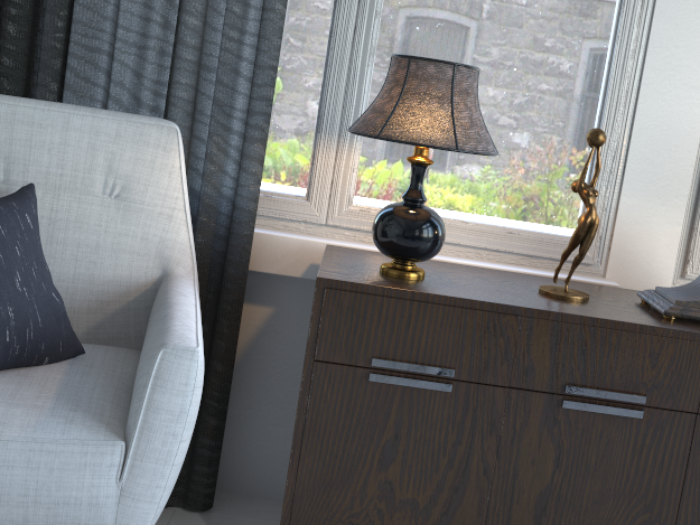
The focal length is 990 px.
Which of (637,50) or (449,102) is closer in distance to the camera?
(449,102)

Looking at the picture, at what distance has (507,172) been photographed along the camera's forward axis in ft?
7.15

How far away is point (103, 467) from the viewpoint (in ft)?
4.82

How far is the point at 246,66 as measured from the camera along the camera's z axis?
2.03 metres

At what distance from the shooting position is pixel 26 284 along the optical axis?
1674 mm

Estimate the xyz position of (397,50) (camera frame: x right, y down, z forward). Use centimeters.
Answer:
(10, -46, 214)

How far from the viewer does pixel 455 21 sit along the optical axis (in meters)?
2.13

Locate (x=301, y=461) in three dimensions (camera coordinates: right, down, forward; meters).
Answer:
(-0.08, 0.35, 1.75)

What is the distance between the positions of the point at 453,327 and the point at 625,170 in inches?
27.2

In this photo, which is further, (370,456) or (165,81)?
(165,81)

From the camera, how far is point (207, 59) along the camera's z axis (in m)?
2.02

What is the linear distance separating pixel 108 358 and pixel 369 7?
2.95 ft

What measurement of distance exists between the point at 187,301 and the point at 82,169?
1.17ft

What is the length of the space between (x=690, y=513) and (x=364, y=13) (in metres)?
1.19

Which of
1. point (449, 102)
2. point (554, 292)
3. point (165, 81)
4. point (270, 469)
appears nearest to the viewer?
point (449, 102)

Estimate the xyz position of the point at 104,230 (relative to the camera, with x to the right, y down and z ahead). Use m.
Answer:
(-0.46, -0.06, 1.90)

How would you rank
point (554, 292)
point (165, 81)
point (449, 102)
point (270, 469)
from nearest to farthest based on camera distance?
point (449, 102)
point (554, 292)
point (165, 81)
point (270, 469)

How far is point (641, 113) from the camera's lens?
2.13 metres

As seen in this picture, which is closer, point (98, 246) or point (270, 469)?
point (98, 246)

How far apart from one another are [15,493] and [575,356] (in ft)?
3.00

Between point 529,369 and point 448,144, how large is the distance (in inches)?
16.4

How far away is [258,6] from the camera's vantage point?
2.01 meters

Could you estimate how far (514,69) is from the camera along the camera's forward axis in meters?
2.14
